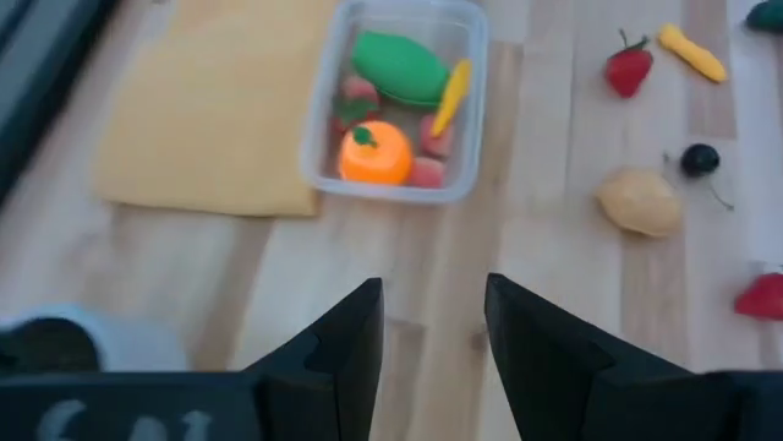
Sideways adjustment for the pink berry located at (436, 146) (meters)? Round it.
Right 0.02 m.
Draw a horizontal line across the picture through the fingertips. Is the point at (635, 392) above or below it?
Below.
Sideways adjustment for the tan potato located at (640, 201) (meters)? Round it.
Right 0.16 m.
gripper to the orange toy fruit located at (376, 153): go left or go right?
Left.
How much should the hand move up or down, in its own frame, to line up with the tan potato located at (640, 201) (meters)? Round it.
Down 0.02 m.
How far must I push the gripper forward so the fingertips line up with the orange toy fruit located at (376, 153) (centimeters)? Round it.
18 cm.
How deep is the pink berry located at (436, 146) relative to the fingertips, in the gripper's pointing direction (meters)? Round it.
0.21 m.
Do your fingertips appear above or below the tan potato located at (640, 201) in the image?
Below.
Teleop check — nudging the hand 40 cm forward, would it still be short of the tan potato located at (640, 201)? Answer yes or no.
No.
